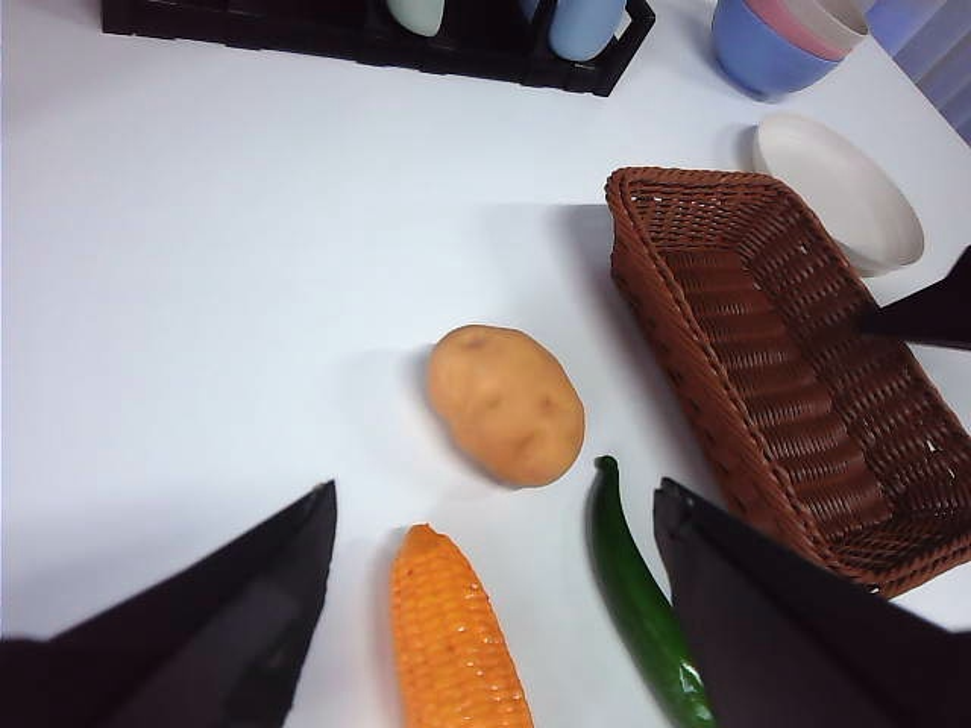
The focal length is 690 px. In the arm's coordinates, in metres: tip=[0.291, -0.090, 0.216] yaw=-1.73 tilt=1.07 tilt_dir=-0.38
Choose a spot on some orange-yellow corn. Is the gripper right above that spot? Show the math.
Orange-yellow corn: pixel (457, 671)
Going straight down, the gripper lands at: (312, 716)
Error right in the image ≈ 0.044 m
Error up in the image ≈ 0.009 m
Image right, in the arm's axes = (cos(yaw), sin(yaw)) = (cos(-1.73), sin(-1.73)) = (-0.159, -0.987)
Image up, in the arm's axes = (-sin(yaw), cos(yaw)) = (0.987, -0.159)
Move = error right · image right + error up · image up = 0.044 · (-0.159, -0.987) + 0.009 · (0.987, -0.159) = (0.002, -0.045) m
Target = tip + move = (0.291, -0.090) + (0.002, -0.045) = (0.293, -0.135) m
Length of the move = √(0.002² + (-0.045)²) = 0.045 m
Lined up (within 0.02 m)? 0.045 ≥ 0.02, so no
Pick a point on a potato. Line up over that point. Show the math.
Potato: pixel (504, 395)
Going straight down, the gripper lands at: (312, 716)
Error right in the image ≈ 0.056 m
Error up in the image ≈ 0.129 m
Image right, in the arm's axes = (cos(yaw), sin(yaw)) = (cos(-1.73), sin(-1.73)) = (-0.159, -0.987)
Image up, in the arm's axes = (-sin(yaw), cos(yaw)) = (0.987, -0.159)
Move = error right · image right + error up · image up = 0.056 · (-0.159, -0.987) + 0.129 · (0.987, -0.159) = (0.118, -0.076) m
Target = tip + move = (0.291, -0.090) + (0.118, -0.076) = (0.409, -0.166) m
Length of the move = √(0.118² + (-0.076)²) = 0.140 m
Lined up before the move (within 0.02 m)? 0.140 ≥ 0.02, so no
